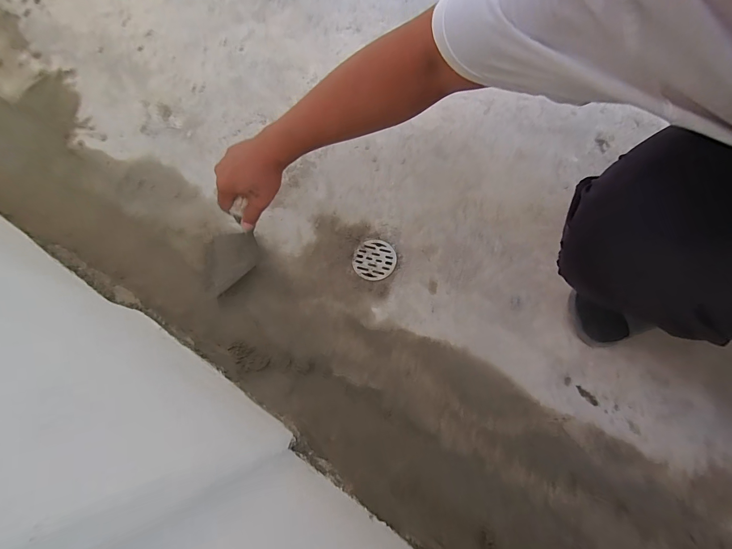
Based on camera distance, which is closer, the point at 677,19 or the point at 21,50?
the point at 677,19

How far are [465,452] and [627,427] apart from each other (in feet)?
0.74

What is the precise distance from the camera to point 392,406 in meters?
0.49

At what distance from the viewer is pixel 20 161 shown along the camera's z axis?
0.69 m

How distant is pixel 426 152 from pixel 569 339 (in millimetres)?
402

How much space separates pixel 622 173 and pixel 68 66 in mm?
1111

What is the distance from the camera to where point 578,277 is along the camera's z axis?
0.28 meters

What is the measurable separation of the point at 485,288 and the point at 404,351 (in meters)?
0.17

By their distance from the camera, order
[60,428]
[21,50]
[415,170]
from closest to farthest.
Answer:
1. [60,428]
2. [415,170]
3. [21,50]

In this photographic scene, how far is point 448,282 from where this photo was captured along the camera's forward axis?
1.830ft

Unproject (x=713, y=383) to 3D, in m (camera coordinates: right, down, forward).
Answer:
(0.493, 0.155, 0.478)

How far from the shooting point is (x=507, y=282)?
553 mm

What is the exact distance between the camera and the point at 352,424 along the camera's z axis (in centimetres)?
48.7

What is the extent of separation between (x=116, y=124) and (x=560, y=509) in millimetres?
1038

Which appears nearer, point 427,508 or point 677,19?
point 677,19

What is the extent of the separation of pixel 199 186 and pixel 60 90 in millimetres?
466

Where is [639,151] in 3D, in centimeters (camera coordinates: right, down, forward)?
(23.0, -10.3, 28.4)

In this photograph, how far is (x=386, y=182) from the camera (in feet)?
2.07

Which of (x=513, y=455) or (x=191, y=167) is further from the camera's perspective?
(x=191, y=167)

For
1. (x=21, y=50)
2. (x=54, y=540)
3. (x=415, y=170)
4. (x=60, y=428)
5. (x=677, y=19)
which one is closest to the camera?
(x=677, y=19)

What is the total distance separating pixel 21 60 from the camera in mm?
800

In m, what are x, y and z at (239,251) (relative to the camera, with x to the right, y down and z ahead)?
(-0.209, -0.037, 0.556)

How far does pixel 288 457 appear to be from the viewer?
0.46 meters
